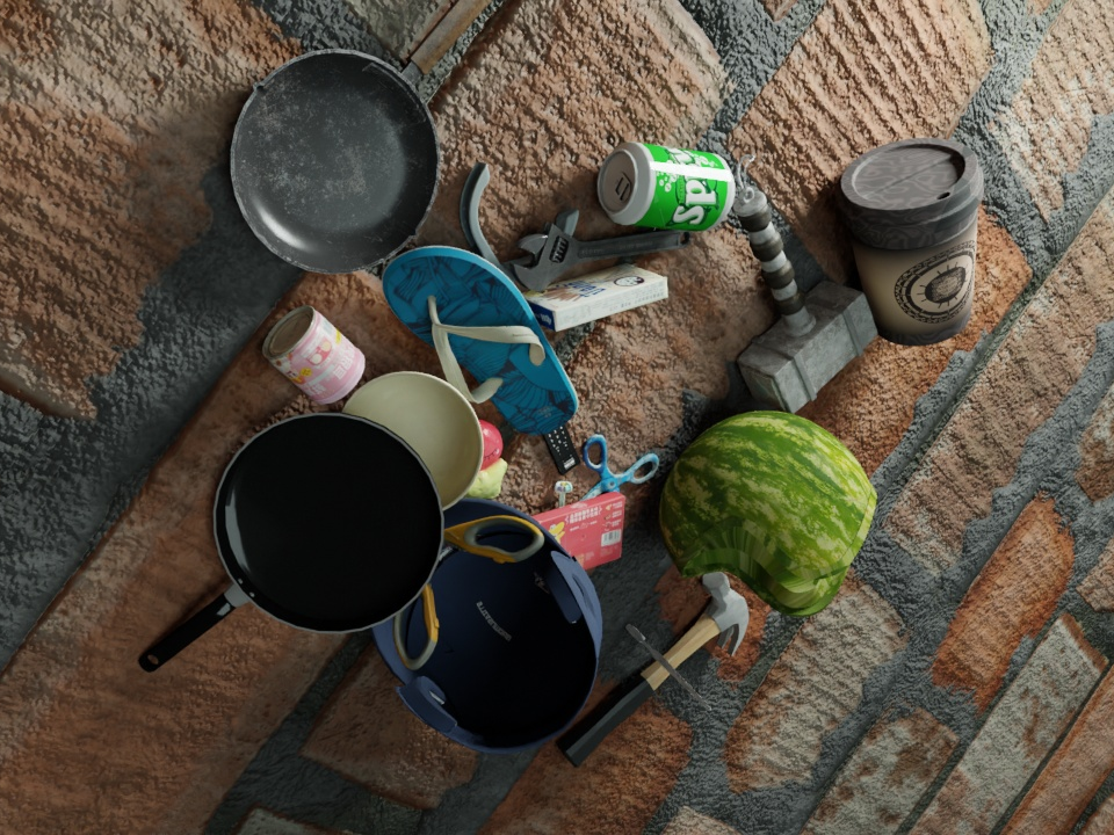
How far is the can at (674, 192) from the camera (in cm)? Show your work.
Endpoints: (597, 179), (736, 195)
True size ≈ 15.4 cm
Apparent size = √((736 - 597)² + (195 - 179)²) = 140 px
Focal length ≈ 1060 px
Distance = focal length × true size / apparent size = 1060 × 15.4 / 140 = 116.6 cm
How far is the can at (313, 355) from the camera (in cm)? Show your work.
Endpoints: (277, 322), (353, 389)
True size ≈ 9.8 cm
Apparent size = √((353 - 277)² + (389 - 322)²) = 101 px
Distance = focal length × true size / apparent size = 1060 × 9.8 / 101 = 102.9 cm
